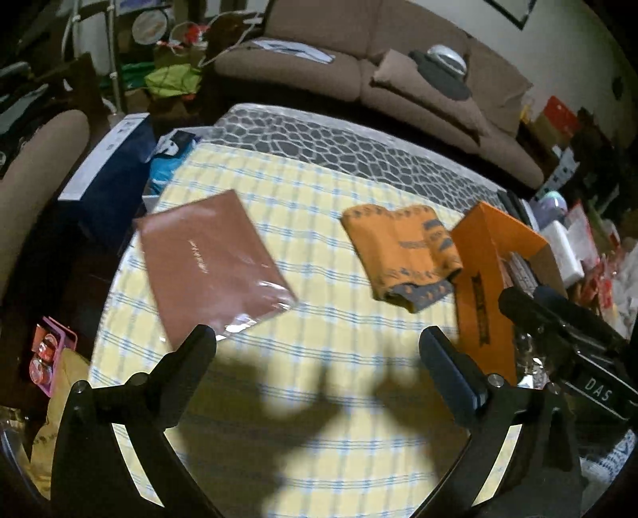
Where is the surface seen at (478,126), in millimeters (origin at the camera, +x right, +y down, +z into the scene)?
(686, -557, 768)

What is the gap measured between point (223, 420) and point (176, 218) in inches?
8.86

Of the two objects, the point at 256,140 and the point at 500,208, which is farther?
the point at 500,208

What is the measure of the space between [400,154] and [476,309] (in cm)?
35.7

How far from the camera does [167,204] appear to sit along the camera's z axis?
27.1 cm

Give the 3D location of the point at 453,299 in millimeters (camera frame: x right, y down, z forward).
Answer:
(192, 58, 306)

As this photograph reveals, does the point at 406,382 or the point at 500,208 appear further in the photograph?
the point at 500,208

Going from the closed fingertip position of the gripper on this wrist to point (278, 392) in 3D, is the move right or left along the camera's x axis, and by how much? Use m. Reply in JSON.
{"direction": "left", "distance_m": 0.035}

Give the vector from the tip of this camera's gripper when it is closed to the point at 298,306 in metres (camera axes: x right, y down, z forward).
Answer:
(-0.018, 0.015, 0.118)

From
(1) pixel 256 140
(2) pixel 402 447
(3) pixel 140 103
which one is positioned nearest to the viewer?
(2) pixel 402 447

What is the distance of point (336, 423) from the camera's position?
19.5 centimetres

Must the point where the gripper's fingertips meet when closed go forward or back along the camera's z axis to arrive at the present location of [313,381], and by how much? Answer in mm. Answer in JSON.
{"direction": "forward", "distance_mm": 82}

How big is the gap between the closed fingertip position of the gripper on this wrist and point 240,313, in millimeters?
122

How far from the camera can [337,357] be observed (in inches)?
9.07

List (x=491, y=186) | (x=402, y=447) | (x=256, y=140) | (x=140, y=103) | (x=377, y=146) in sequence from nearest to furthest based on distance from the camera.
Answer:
(x=402, y=447)
(x=256, y=140)
(x=377, y=146)
(x=491, y=186)
(x=140, y=103)

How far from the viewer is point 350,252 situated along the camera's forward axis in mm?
301

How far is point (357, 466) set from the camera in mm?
173

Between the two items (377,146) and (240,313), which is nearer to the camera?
(240,313)

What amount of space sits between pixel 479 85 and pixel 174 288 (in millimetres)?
1745

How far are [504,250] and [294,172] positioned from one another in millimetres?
395

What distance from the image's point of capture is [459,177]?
0.50 metres

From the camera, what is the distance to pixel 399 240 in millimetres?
308

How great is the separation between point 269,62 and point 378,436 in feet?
3.51

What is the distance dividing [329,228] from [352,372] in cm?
17.6

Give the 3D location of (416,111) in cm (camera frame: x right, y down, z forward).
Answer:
(39.5, -57.6, 78.8)

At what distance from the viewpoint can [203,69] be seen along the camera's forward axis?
74.4 centimetres

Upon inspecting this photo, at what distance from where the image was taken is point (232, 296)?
232mm
